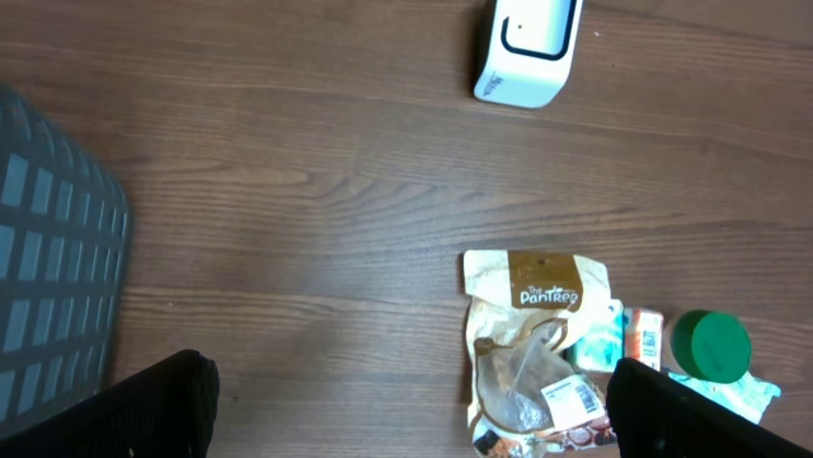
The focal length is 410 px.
fingertips → the green lid ... 15.9 inches.
the grey basket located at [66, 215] L/R of the jaws ... Left.
